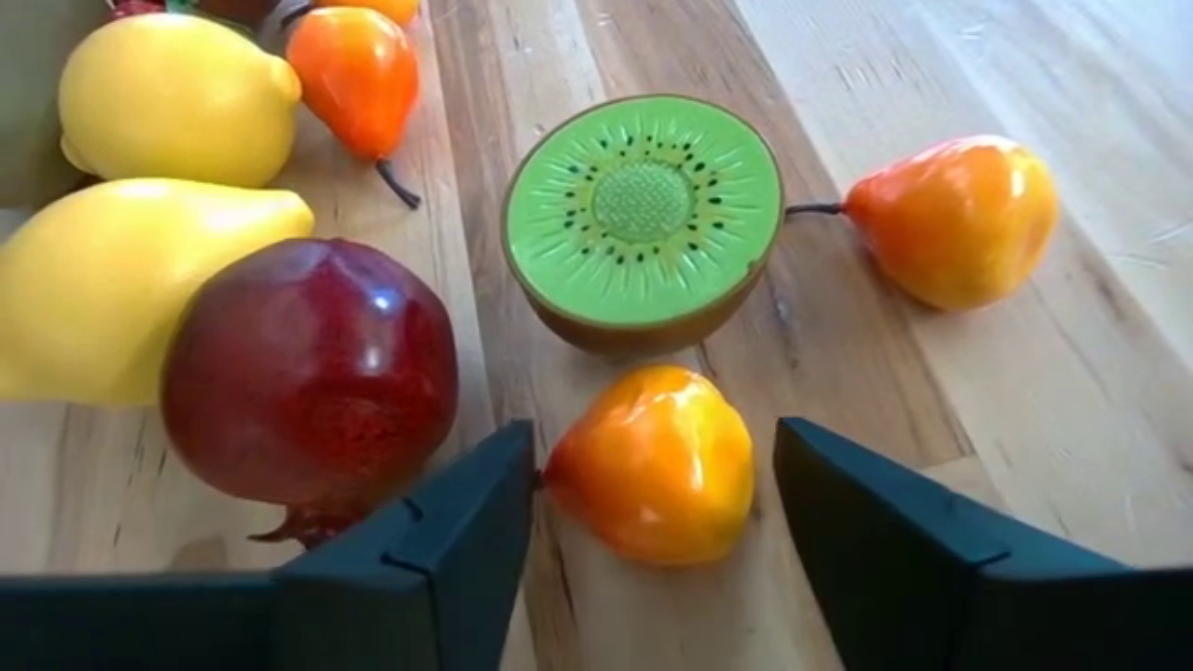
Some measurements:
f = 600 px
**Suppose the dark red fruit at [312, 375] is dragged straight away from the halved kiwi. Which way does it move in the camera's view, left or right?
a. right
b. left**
b

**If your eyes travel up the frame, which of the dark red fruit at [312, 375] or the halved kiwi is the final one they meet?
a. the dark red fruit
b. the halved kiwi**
b

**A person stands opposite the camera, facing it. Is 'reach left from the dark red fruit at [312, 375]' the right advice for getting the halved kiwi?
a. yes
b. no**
a

